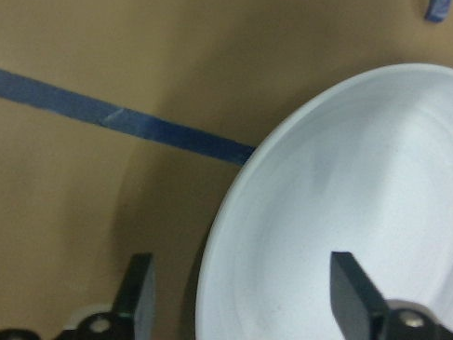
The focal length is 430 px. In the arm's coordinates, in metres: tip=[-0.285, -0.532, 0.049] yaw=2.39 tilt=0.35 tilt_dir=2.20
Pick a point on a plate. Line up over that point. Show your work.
Plate: at (381, 171)
Spot straight below the gripper: (195, 219)
Gap right in the image: about 0.104 m
Gap up in the image: about 0.015 m
Image right, in the arm's axes = (cos(yaw), sin(yaw)) = (cos(2.39), sin(2.39)) = (-0.731, 0.683)
Image up, in the arm's axes = (-sin(yaw), cos(yaw)) = (-0.683, -0.731)
Move = gap right * image right + gap up * image up = 0.104 * (-0.731, 0.683) + 0.015 * (-0.683, -0.731) = (-0.086, 0.060) m
Target = tip + move = (-0.285, -0.532) + (-0.086, 0.060) = (-0.371, -0.472) m
Distance to move = sqrt((-0.086)^2 + 0.060^2) = 0.105 m
Lined up to begin with (within 0.02 m)? 0.105 >= 0.02, so no
